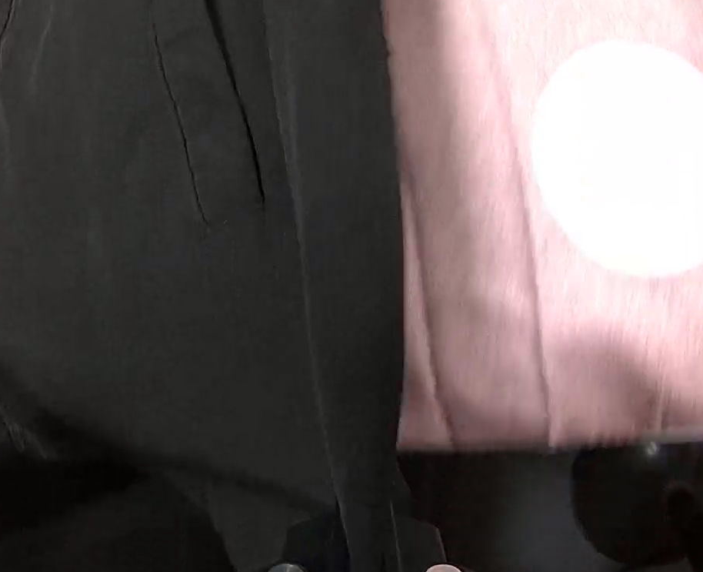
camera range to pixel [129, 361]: 17.0 cm
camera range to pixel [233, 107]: 15.7 cm
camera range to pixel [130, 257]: 17.2 cm
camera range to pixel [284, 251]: 15.0 cm
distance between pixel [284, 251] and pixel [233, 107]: 5.7 cm
